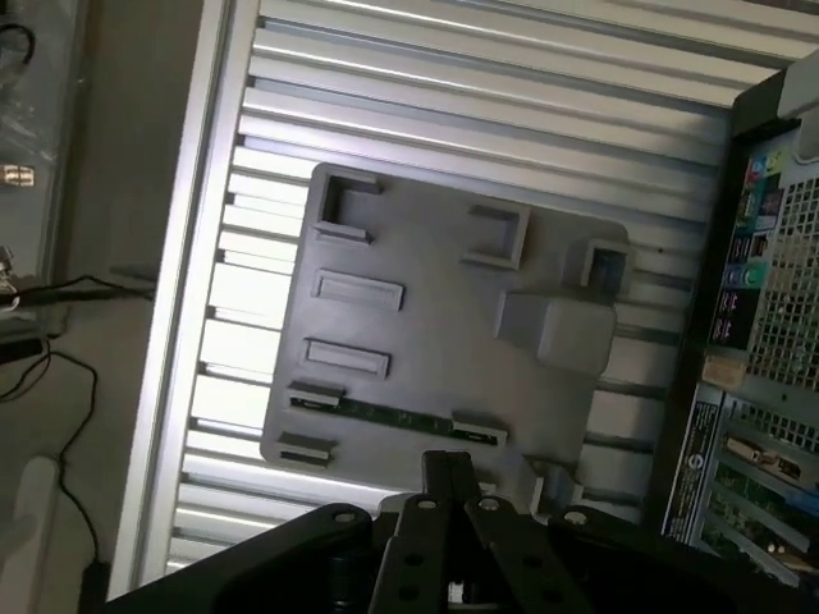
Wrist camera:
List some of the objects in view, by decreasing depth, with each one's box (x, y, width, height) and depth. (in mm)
- gray plastic tray: [261, 165, 371, 329]; 340 mm
- green RAM module: [290, 398, 208, 48]; 334 mm
- open computer case: [645, 54, 174, 533]; 300 mm

